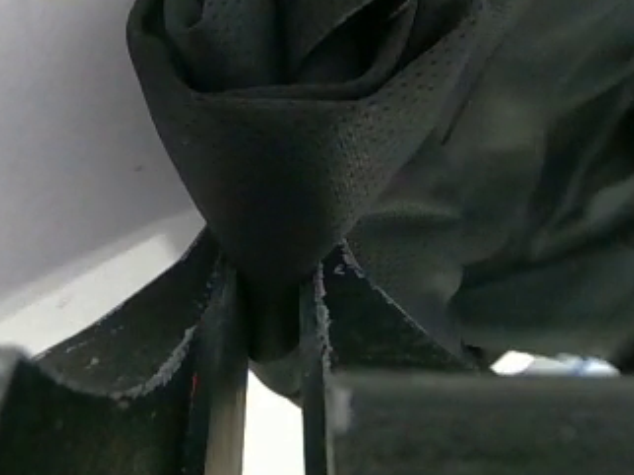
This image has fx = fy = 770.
**Please say if the black fabric at (440, 36) is on the left or right of the tool. Tell me briefly.**
Right, judging by the image.

